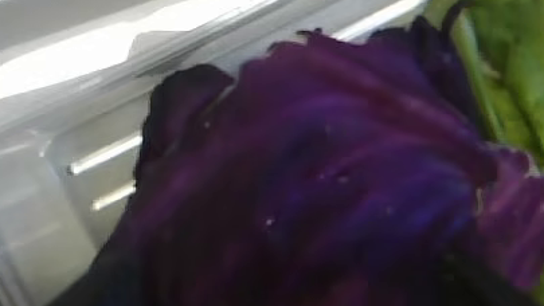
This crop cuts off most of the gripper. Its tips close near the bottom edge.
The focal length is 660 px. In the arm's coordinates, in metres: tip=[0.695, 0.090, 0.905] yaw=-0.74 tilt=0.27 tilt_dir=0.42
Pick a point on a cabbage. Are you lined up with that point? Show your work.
Cabbage: pixel (306, 191)
Spot straight below the gripper: (284, 287)
Gap right in the image ≈ 0.005 m
Gap up in the image ≈ 0.018 m
Image right, in the arm's axes = (cos(yaw), sin(yaw)) = (cos(-0.74), sin(-0.74)) = (0.738, -0.674)
Image up, in the arm's axes = (-sin(yaw), cos(yaw)) = (0.674, 0.738)
Move = gap right × image right + gap up × image up = 0.005 × (0.738, -0.674) + 0.018 × (0.674, 0.738) = (0.016, 0.010) m
New position = tip + move = (0.695, 0.090) + (0.016, 0.010) = (0.711, 0.100) m
Length of the move = √(0.016² + 0.010²) = 0.019 m
Lined up (within 0.02 m)? 0.019 < 0.02, so yes
